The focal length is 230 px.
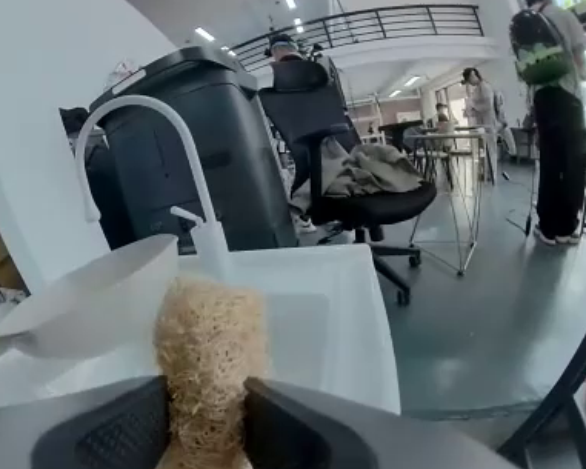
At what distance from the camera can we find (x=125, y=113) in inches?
23.20

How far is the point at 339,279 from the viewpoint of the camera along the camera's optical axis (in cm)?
36.0

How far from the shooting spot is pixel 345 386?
0.191m

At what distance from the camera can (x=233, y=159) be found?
0.660 metres

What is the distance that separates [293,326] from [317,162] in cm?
74.3

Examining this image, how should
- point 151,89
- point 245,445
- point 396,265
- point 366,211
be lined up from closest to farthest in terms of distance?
point 245,445
point 151,89
point 366,211
point 396,265

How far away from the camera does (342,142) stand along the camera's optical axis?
128.1 cm

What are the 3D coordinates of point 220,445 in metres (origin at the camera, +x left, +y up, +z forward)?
(0.025, -0.096, 0.077)

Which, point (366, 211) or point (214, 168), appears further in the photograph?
point (366, 211)

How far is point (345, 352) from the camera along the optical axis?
23.1 cm

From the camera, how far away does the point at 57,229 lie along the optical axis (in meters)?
0.408

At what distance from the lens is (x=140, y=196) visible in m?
0.685

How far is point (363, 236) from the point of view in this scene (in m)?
1.221

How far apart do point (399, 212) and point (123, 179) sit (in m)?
1.028

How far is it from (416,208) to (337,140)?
1.758 feet

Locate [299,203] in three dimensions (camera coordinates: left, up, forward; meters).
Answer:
(-0.028, 0.131, 1.028)

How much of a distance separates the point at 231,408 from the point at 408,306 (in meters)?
1.140

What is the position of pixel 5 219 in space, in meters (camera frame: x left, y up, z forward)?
(0.712, 0.073, 0.299)

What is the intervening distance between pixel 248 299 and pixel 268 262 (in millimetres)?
330

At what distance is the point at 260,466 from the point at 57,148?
0.814 m

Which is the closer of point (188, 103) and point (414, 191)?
point (188, 103)

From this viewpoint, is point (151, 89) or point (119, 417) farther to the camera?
point (151, 89)

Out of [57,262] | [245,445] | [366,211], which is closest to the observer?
[245,445]
